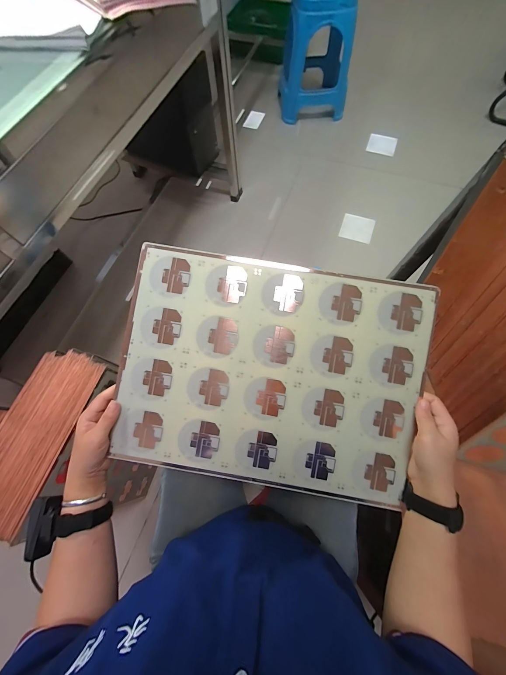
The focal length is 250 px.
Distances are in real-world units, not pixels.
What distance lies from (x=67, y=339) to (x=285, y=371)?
3.040 feet

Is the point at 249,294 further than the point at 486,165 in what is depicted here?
No

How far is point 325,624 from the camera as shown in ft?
0.72

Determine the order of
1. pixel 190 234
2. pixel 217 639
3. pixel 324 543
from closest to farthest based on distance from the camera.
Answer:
pixel 217 639, pixel 324 543, pixel 190 234

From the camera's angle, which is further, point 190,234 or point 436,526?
point 190,234

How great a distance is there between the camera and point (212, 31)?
0.73 m

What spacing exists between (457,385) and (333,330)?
405 mm

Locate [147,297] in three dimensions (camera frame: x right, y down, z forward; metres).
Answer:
(-0.162, -0.061, 0.391)

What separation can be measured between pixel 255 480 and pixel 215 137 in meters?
1.36

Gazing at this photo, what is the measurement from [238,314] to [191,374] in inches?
4.59

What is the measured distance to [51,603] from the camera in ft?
0.99

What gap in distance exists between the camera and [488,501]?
50.4cm

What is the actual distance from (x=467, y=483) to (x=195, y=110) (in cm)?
135.6

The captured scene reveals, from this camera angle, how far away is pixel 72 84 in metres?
0.43

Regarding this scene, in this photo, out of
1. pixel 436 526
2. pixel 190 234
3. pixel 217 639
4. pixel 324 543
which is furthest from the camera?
pixel 190 234

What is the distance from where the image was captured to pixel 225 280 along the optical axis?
39.1cm

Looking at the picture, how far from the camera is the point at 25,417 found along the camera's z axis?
505mm

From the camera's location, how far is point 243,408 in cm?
38.4

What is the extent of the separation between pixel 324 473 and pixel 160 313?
1.132ft

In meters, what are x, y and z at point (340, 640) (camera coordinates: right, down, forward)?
(0.072, 0.249, 0.210)

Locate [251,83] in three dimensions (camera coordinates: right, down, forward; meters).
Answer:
(-0.006, -1.441, 1.448)

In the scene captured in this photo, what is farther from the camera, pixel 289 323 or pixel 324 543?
pixel 324 543

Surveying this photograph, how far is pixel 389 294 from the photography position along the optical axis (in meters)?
0.38
